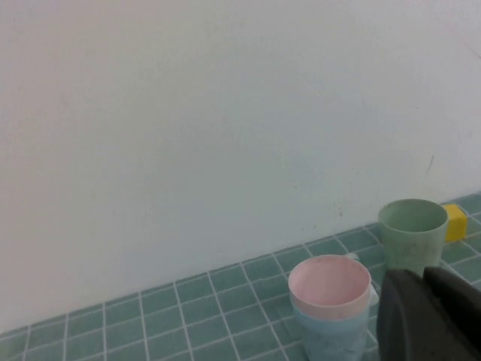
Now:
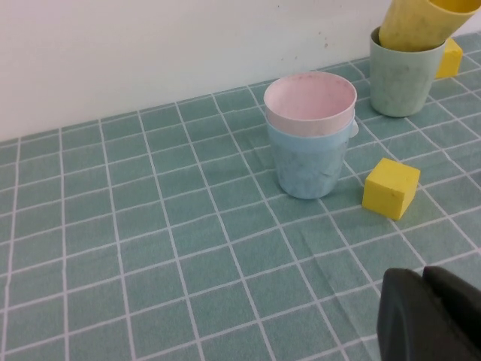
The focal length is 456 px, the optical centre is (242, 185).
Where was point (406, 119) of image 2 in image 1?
hidden
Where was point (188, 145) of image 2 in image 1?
[220, 316]
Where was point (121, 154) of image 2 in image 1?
[159, 328]
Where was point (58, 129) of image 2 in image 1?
[102, 304]
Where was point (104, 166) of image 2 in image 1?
[143, 341]
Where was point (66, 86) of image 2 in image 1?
[112, 265]
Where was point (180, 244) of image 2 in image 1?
out of view
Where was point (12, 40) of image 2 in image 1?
[69, 232]
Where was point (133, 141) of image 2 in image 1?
[170, 314]
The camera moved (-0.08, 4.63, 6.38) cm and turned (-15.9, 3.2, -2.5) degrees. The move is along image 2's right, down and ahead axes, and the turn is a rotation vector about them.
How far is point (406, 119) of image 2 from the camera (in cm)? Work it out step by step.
Match in image 1: hidden, so can't triangulate
Estimated depth ≈ 53.4 cm
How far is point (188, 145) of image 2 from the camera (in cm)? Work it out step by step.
Match in image 1: (220, 316)
Lens distortion: small
With the camera's turn undone = (220, 316) rotated by (15.9, -3.2, 2.5) degrees = (193, 185)
Parallax in y = 185 - 145 = 40 px
Pixels from centre = 185 - 185 = 0 px
Depth = (focal length × move down - pixels from centre × move ahead) / parallax = (456 × 4.63 - 0 × 6.38) / 40 = (2111.28 - 0) / 40 = 2111.28 / 40 = 52.8 cm
